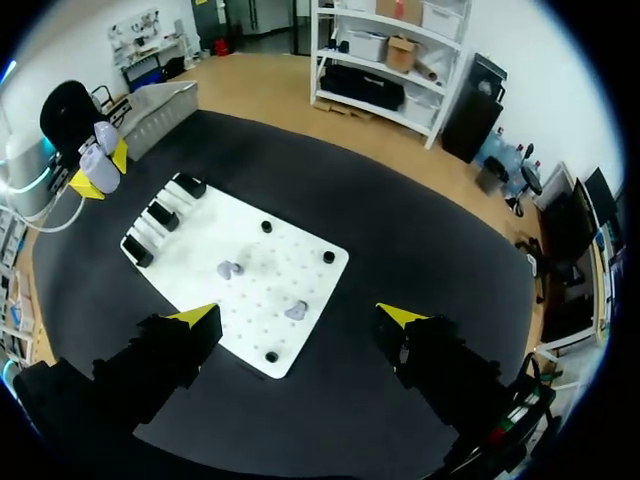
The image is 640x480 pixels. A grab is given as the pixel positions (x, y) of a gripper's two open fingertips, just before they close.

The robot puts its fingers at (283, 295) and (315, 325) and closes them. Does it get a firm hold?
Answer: Yes

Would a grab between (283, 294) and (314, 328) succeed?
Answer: Yes

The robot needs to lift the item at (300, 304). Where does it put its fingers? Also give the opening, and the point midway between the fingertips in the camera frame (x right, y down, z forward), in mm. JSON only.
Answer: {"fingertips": [[287, 299], [308, 326]], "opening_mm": 35, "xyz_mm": [-9, 79, 202]}

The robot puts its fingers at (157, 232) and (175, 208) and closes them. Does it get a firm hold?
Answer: Yes

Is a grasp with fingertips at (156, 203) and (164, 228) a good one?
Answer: No

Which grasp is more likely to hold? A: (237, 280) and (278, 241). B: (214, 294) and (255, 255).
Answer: B

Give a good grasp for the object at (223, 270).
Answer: [[211, 285], [257, 264]]

